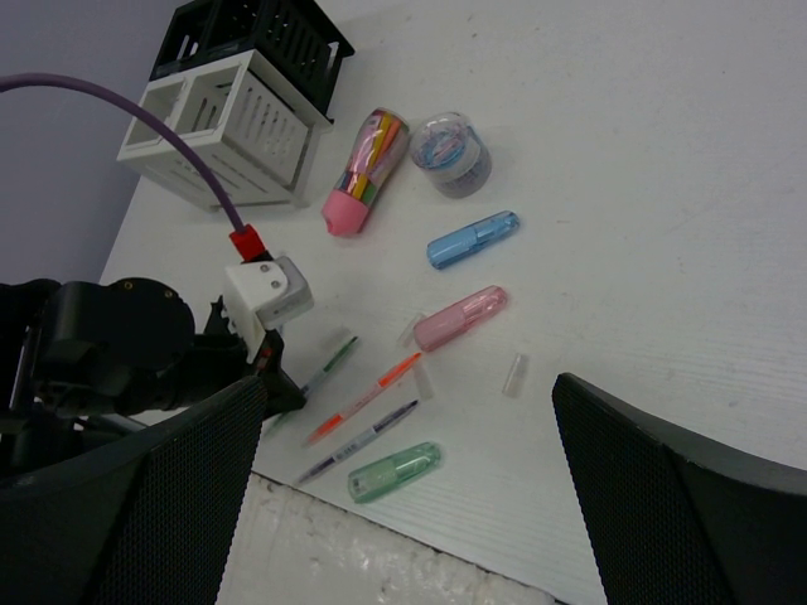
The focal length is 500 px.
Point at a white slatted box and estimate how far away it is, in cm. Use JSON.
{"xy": [254, 141], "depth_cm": 50.0}
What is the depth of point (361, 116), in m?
0.570
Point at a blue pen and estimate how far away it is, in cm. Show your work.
Location: (449, 248)
Edge pixels: (428, 259), (517, 216)
Apparent span = sqrt((517 - 428)^2 + (259 - 216)^2) = 99 px
Actual span: about 8.4 cm
Distance from the camera = focal length * actual span / apparent span = 500 * 8.4 / 99 = 42.4 cm
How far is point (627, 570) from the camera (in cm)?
9.8
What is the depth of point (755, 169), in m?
0.344
